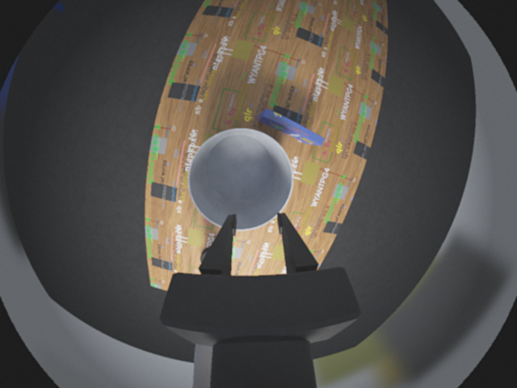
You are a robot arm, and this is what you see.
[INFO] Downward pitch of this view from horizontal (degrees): 70 deg
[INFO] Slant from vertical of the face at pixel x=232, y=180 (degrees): 90 deg
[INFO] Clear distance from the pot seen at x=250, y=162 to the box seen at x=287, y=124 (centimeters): 3.4 cm
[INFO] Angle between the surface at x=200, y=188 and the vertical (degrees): 2 deg
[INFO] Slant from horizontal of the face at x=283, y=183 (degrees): 89 deg
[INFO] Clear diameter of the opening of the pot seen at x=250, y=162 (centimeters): 18.1 cm
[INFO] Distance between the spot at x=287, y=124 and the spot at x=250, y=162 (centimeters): 14.2 cm
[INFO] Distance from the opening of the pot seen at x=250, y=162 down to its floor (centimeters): 13.8 cm
